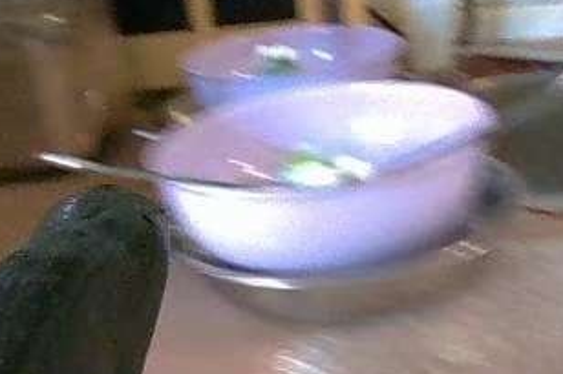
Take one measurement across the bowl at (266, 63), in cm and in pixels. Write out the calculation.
Real size: about 14.7 cm
Opposite edges: (185, 77), (401, 40)
Size in pixels = sqrt((401 - 185)^2 + (77 - 40)^2) = 219 px
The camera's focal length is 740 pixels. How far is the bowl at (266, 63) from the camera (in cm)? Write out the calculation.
Distance from the camera = focal length * real size / size in pixels = 740 * 14.7 / 219 = 49.7 cm
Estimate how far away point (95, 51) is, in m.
0.496
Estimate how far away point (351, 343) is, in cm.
28.8
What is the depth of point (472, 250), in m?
0.311
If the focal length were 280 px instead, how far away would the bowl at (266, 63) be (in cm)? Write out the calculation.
Distance from the camera = focal length * real size / size in pixels = 280 * 14.7 / 219 = 18.8 cm
